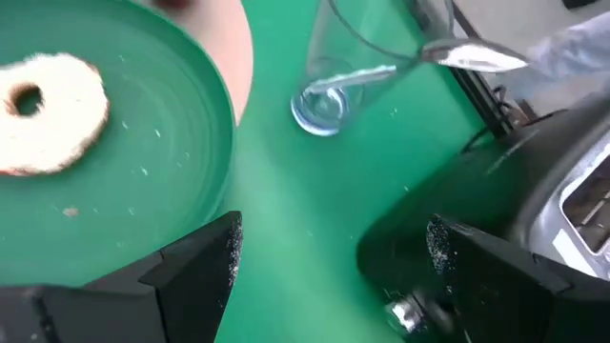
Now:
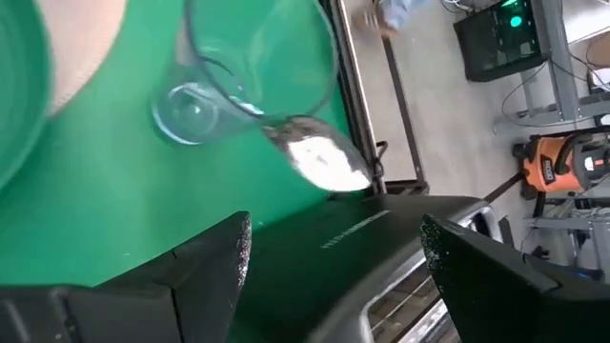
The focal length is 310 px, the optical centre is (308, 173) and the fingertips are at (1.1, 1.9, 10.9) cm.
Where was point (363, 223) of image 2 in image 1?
[517, 146]
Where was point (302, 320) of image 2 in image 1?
[497, 219]
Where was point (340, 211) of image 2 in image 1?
[481, 153]
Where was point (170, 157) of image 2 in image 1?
[316, 147]
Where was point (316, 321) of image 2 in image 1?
[512, 215]
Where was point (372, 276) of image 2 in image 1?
[554, 171]
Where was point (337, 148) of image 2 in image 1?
[480, 47]
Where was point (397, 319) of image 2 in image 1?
[599, 222]
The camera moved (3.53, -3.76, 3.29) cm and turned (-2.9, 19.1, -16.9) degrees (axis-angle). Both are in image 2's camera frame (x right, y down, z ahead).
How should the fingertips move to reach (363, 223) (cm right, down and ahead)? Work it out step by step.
Match in image 1: (517, 146)
Lens distortion: small
Without the rotation = (517, 146) rotated by (2.9, -19.1, 16.9) degrees = (393, 175)
Shift in y = 175 - 223 = -48 px
Pixels from centre = 175 - 173 = 2 px
Depth = (focal length * move down - pixels from centre * move ahead) / shift = (310 * (-3.76) - 2 * 3.29) / (-48) = (-1165.6 - 6.58) / (-48) = -1172.18 / (-48) = 24.4 cm
Right of the camera = (x - centre x) * depth / focal length = (363 - 308) * 24.4 / 310 = 4.3 cm
Down from the camera = (y - centre y) * depth / focal length = (223 - 173) * 24.4 / 310 = 3.9 cm
Offset = (right, down, depth) - fingertips = (4.3, 3.9, 24.4) - (1.1, 1.9, 10.9) = (3.2, 2.0, 13.5) cm
Would the fingertips close on that exact spot? no
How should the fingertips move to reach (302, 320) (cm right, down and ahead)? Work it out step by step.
Match in image 1: (497, 219)
Lens distortion: small
Without the rotation = (497, 219) rotated by (2.9, -19.1, 16.9) degrees = (360, 231)
Shift in y = 231 - 320 = -89 px
Pixels from centre = 231 - 173 = 58 px
Depth = (focal length * move down - pixels from centre * move ahead) / shift = (310 * (-3.76) - 58 * 3.29) / (-89) = (-1165.6 - 190.82) / (-89) = -1356.42 / (-89) = 15.2 cm
Right of the camera = (x - centre x) * depth / focal length = (302 - 308) * 15.2 / 310 = -0.3 cm
Down from the camera = (y - centre y) * depth / focal length = (320 - 173) * 15.2 / 310 = 7.2 cm
Offset = (right, down, depth) - fingertips = (-0.3, 7.2, 15.2) - (1.1, 1.9, 10.9) = (-1.4, 5.3, 4.3) cm
Would the fingertips close on that exact spot? no
